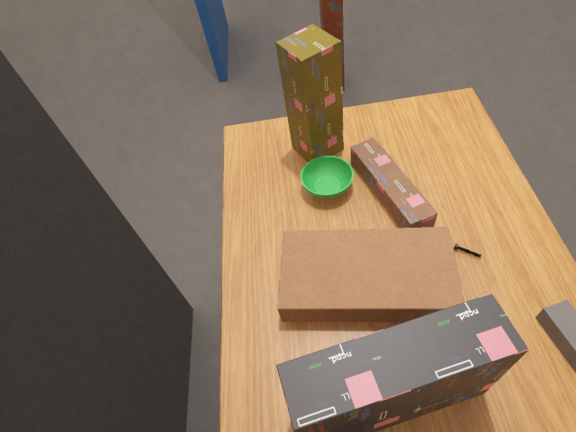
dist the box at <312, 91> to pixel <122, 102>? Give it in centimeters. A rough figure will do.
208
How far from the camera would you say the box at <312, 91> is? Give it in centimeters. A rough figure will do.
62
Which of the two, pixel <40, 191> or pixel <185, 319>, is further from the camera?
pixel <185, 319>
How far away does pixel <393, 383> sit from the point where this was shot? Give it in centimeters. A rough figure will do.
36
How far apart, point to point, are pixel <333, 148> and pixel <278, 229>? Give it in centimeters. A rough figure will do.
19
